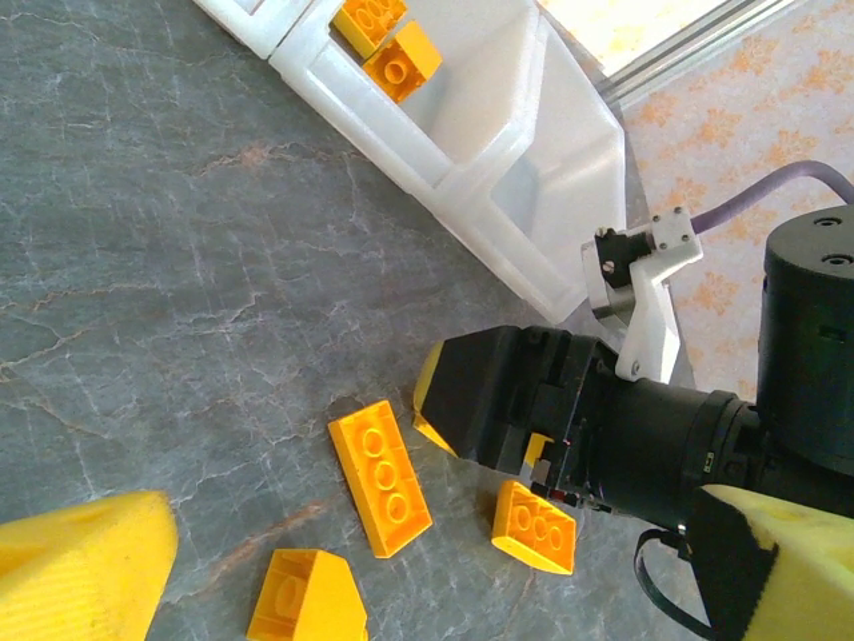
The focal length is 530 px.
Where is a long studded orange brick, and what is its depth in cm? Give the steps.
Position in the image: (366, 437)
Edge pixels: (357, 413), (405, 544)
Size in pixels = √((405 - 357)² + (544 - 413)²) = 140 px
Physical size ≈ 6.3 cm
Distance = focal length · physical size / size in pixels = 530 · 6.3 / 140 = 23.9 cm
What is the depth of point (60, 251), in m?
0.184
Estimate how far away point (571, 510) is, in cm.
35.9
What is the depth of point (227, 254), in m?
0.231
